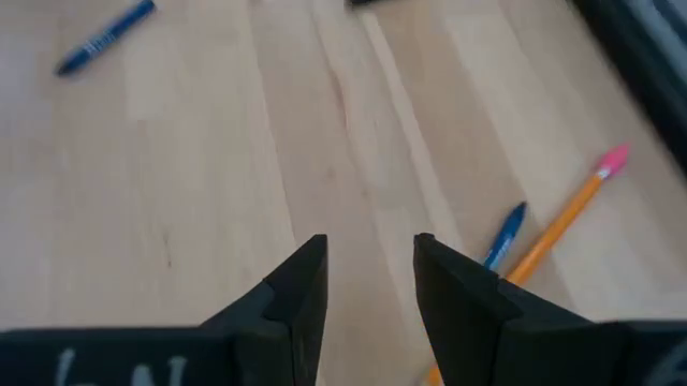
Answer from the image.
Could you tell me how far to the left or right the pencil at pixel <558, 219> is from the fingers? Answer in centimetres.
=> 11.6 right
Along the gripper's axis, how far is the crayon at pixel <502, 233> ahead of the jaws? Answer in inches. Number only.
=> 3.4
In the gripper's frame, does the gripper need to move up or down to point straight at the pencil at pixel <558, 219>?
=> down
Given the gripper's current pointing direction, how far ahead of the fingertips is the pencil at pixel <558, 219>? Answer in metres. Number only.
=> 0.091
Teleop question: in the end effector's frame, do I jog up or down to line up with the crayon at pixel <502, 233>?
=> down
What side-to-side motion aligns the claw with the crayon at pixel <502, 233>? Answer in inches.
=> 3.2 right
